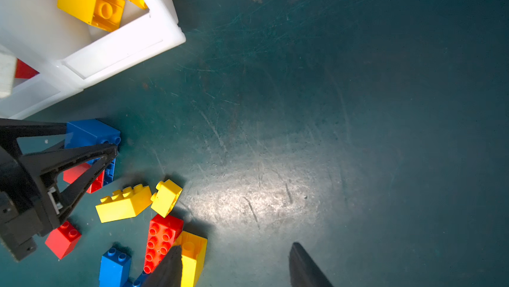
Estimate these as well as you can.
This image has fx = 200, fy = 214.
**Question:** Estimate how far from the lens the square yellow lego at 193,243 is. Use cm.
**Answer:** ~22.1 centimetres

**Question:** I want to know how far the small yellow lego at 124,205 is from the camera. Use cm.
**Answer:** ~21.0 centimetres

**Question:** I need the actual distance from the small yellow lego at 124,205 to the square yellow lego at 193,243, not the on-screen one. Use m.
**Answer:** ~0.083 metres

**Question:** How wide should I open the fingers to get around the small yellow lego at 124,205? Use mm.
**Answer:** ~30 millimetres

